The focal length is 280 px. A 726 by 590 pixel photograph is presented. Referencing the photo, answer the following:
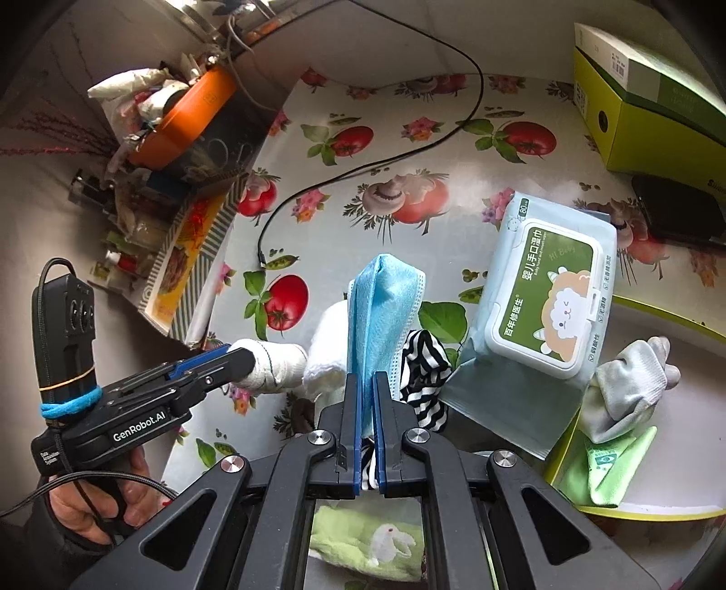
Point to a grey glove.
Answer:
(626, 390)

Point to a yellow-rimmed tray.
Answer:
(658,513)

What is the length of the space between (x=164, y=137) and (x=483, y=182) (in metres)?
0.506

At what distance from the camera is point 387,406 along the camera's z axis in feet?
0.309

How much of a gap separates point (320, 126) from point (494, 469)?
18.74 inches

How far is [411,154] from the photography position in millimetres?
303

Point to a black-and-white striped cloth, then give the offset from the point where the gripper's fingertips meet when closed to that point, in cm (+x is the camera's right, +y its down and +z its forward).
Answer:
(424, 368), offset (4.2, 0.5, 5.8)

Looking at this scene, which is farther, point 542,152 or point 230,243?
point 230,243

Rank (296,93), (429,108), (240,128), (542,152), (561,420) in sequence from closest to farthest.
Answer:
(561,420) → (542,152) → (429,108) → (296,93) → (240,128)

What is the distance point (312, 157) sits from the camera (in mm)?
375

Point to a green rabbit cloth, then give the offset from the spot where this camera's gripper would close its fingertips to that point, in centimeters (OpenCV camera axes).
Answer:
(368,540), offset (0.3, 15.4, 4.1)

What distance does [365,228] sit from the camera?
0.969ft

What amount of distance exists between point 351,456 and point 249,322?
0.298 m

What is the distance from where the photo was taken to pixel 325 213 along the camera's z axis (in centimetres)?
33.1

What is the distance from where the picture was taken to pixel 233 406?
310mm

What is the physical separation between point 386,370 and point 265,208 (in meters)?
0.341

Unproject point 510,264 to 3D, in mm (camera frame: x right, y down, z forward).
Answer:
(93, -27, 157)

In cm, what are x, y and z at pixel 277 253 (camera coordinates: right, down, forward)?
(-11.1, -7.1, 34.7)

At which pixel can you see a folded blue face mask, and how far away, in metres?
[381,309], 0.121 metres

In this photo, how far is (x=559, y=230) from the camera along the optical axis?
0.482 ft

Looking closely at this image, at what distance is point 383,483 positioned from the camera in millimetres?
66

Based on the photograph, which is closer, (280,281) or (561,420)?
(561,420)
